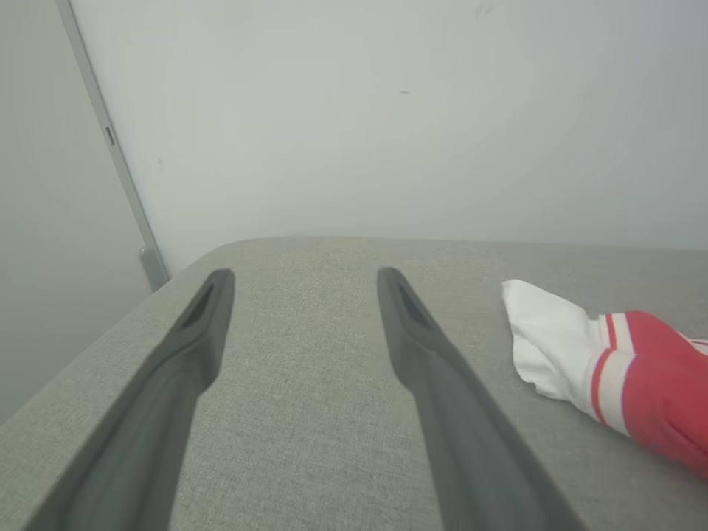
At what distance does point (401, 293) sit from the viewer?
93 millimetres

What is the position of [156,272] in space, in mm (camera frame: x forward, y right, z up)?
(875, -504, -18)

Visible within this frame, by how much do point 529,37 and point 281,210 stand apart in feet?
1.609

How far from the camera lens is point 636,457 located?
20.1 centimetres

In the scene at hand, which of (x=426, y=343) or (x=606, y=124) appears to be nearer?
(x=426, y=343)

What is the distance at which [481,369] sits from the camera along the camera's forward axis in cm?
26.2

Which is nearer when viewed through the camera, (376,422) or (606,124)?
(376,422)

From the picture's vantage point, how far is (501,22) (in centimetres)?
48.7

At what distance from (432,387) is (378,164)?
590 mm

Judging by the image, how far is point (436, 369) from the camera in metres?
0.073

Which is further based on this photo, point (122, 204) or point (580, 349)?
point (122, 204)

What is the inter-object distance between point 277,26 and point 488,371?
22.80 inches

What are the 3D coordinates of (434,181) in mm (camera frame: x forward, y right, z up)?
(617, 133, 141)

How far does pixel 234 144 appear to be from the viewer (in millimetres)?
672

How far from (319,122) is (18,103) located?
0.510m

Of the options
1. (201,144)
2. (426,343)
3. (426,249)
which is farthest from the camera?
(201,144)

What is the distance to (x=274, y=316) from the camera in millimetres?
340

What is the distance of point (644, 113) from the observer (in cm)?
50.2

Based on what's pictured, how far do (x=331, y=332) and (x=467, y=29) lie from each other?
465 millimetres

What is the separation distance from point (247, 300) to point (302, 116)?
38.3 centimetres

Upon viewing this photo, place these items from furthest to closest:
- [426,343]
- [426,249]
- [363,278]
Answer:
[426,249], [363,278], [426,343]

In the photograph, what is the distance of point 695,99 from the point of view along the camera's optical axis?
47.9cm

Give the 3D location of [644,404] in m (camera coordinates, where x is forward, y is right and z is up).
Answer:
(0.187, 0.143, -0.068)
